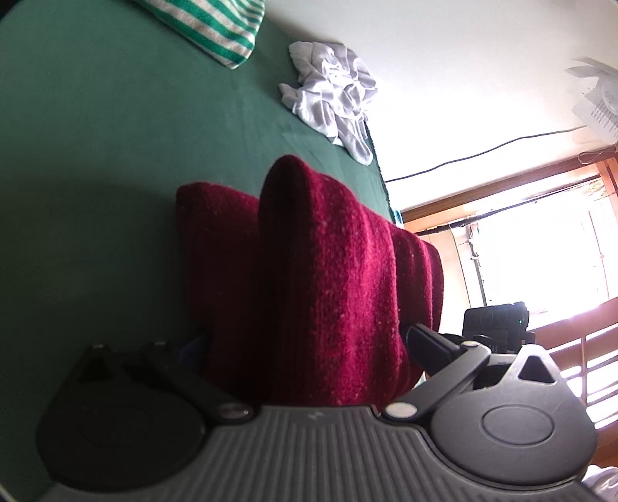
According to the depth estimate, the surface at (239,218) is 132 mm from the camera.
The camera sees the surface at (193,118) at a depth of 173 mm.
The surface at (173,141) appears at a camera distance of 154 mm.
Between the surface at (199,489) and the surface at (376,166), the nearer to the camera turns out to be the surface at (199,489).
